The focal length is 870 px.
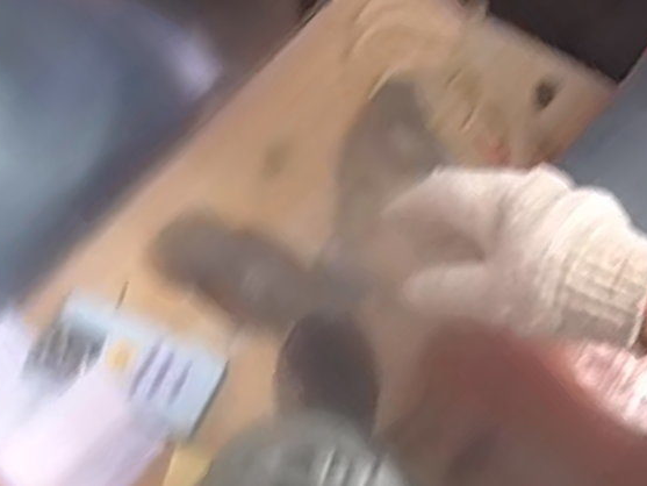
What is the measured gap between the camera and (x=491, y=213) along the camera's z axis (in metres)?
0.43

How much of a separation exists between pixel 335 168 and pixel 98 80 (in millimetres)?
491

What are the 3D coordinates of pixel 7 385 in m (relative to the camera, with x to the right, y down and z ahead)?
(-0.278, 0.125, 0.764)

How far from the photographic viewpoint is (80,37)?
1.24 m

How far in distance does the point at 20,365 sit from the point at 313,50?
456 mm

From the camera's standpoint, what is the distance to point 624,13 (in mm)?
885

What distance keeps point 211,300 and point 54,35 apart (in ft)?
2.07

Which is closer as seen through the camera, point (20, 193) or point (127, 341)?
point (127, 341)

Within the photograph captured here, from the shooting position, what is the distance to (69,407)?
2.489ft

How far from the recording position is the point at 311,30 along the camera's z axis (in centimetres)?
98.8

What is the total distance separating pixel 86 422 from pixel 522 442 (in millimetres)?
375

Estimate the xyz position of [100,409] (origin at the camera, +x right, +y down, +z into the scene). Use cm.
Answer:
(-19.6, 14.7, 76.4)

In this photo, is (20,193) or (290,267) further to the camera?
(20,193)

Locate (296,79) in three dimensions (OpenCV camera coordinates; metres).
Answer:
(-0.029, -0.177, 0.945)

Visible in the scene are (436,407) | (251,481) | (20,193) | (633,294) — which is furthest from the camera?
(20,193)

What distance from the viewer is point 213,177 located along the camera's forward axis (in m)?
0.89

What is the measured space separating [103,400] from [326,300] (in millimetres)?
219

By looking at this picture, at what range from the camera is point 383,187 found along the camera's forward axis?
868 mm

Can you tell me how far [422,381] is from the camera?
75.3cm

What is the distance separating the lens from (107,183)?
1127mm

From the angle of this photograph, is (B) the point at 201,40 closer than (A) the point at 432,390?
No

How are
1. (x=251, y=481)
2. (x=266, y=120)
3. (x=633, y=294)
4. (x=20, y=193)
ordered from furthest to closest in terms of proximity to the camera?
(x=20, y=193) > (x=266, y=120) > (x=251, y=481) > (x=633, y=294)

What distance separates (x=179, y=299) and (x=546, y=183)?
0.45m
